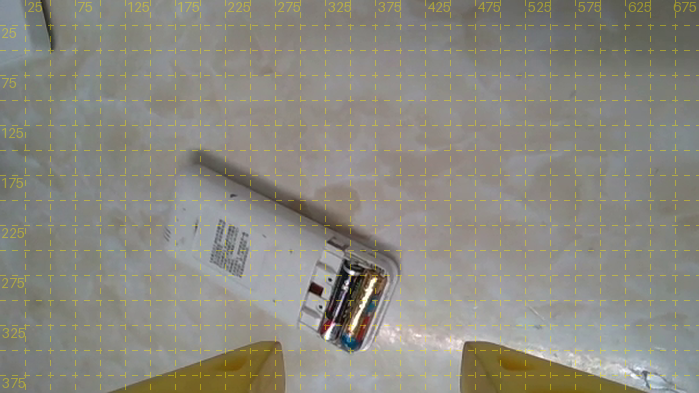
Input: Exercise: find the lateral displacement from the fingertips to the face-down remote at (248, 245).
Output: 0.060 m left.
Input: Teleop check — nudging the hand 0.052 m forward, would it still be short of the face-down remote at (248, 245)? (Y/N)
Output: Y.
